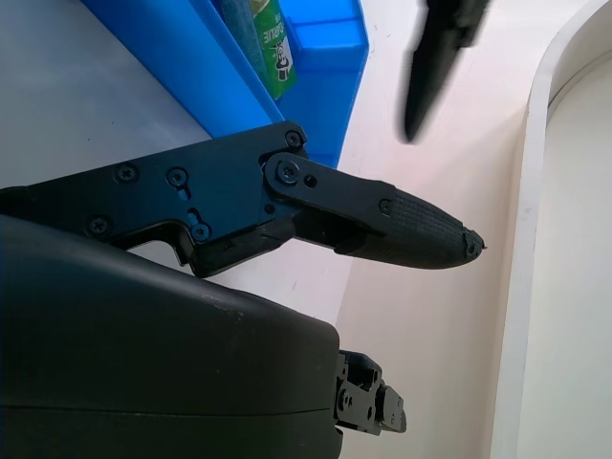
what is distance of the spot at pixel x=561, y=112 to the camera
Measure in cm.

About 71.4 cm from the camera.

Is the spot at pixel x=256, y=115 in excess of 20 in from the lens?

No.

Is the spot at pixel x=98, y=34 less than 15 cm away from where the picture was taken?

No.

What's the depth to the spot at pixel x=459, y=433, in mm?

Roughly 593 mm from the viewpoint.

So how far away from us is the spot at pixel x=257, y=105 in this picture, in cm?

Somewhere near 21.7 cm.

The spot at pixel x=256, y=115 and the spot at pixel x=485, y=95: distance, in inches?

About 29.1 in apart.

